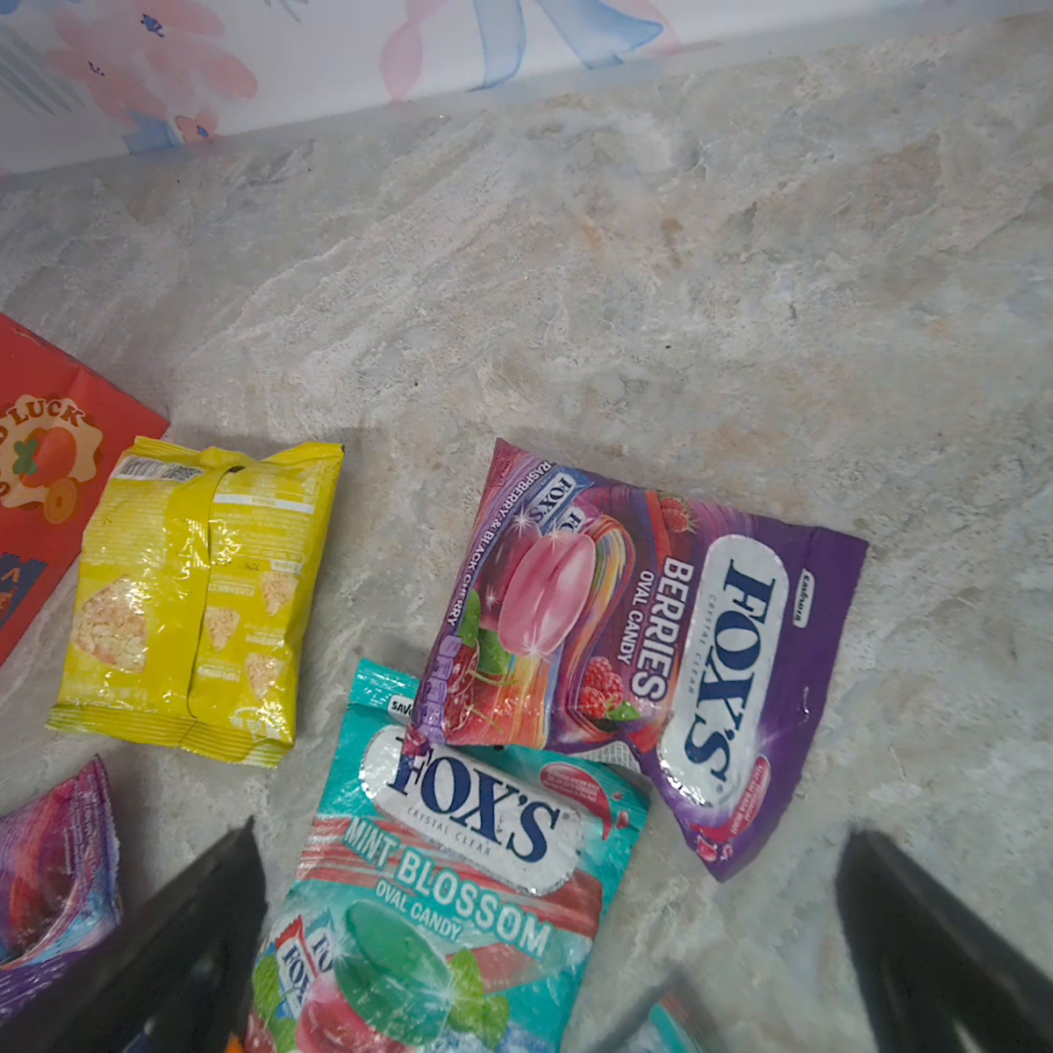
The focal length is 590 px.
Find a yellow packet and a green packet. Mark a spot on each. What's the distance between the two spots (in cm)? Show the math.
Yellow packet: pixel (204, 535), depth ≈ 28.4 cm
Green packet: pixel (467, 857), depth ≈ 21.7 cm
Difference in the image plane ≈ 17.5 cm
Depth difference = 28.4 - 21.7 = 6.7 cm
Distance = √(difference in the image plane² + depth difference²) = √(17.5² + 6.7²) = 18.7 cm
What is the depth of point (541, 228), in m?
0.34
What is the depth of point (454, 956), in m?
0.21
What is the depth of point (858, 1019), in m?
0.20
